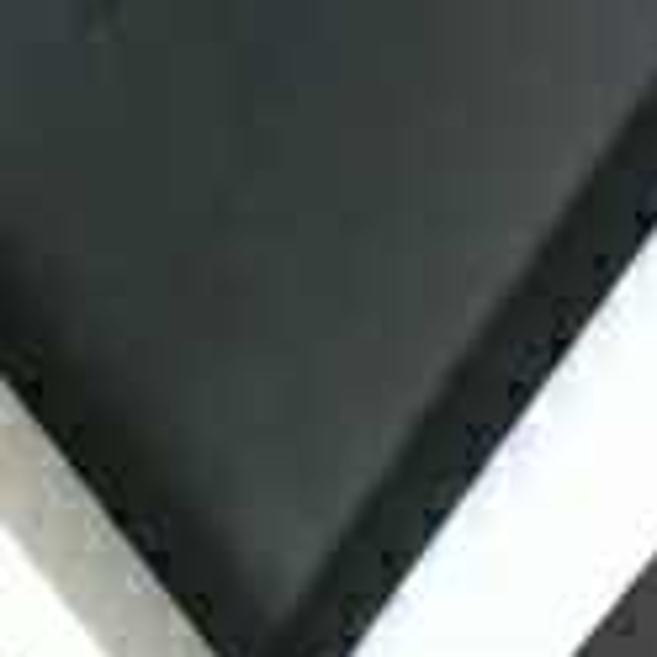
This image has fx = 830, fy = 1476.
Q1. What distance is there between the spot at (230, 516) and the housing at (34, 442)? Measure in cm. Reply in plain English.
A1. 5.5 centimetres

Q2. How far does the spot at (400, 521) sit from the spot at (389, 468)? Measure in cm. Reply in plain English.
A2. Around 1.0 centimetres.

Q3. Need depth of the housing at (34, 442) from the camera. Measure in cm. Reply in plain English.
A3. Approximately 22.0 centimetres.

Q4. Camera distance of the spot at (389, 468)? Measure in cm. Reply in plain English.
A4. Close to 23.3 centimetres.

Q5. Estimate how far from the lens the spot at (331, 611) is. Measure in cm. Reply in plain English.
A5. 24.4 centimetres from the camera.

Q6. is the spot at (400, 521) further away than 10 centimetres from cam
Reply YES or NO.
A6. YES

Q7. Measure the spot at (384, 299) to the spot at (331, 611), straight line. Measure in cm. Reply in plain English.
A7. I get 5.8 centimetres.

